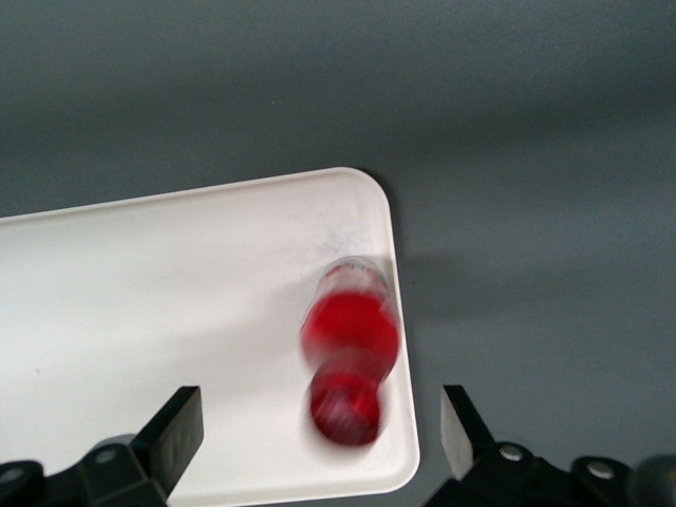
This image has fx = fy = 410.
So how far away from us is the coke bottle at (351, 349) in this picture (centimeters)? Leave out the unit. 18.1
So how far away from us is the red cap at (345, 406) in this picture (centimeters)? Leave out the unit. 15.1
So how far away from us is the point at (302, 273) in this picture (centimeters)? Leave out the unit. 31.2
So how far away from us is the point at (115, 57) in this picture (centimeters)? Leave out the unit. 28.9
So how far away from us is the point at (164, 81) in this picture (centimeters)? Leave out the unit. 29.1
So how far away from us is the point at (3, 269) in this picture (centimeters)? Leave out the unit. 32.0
